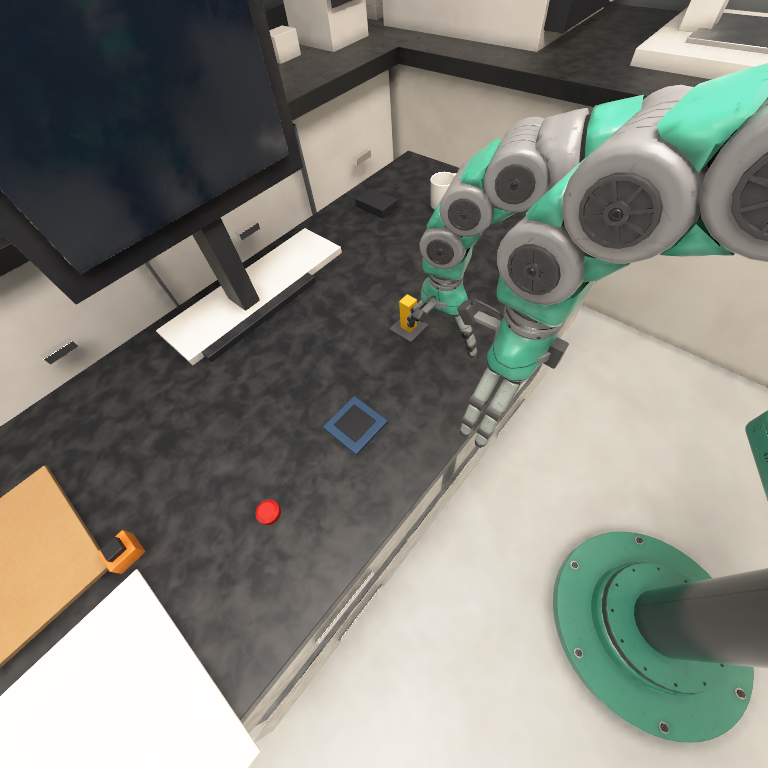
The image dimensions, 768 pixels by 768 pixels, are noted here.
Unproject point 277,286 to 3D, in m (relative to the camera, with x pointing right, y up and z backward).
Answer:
(-0.293, 0.268, -1.041)

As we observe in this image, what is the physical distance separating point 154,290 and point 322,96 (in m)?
1.009

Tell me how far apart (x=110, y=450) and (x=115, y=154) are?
0.580 metres

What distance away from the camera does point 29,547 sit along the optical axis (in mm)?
709

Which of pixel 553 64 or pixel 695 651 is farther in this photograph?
pixel 553 64

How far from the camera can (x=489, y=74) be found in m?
1.477

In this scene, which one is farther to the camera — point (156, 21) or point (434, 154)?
point (434, 154)

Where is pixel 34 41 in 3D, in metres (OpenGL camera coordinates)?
(-0.443, 0.435, -0.480)

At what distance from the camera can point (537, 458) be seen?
1523 mm

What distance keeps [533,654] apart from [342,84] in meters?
2.181

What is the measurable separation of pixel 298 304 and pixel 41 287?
872mm

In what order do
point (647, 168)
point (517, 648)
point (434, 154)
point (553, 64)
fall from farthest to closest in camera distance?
point (434, 154) > point (553, 64) > point (517, 648) > point (647, 168)

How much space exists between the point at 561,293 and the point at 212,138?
0.714 metres

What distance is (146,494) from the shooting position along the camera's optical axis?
761 millimetres

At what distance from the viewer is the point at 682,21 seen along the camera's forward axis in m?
1.346

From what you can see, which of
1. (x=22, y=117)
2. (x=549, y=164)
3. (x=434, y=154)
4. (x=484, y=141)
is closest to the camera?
(x=549, y=164)

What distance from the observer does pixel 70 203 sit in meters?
0.590

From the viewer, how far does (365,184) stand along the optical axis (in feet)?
4.372

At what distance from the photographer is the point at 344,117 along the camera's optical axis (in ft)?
5.629

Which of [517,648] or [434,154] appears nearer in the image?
[517,648]

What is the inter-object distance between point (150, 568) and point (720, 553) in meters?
1.700

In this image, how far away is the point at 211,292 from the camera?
1.048 meters

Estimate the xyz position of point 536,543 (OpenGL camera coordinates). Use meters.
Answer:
(0.545, -0.570, -1.351)
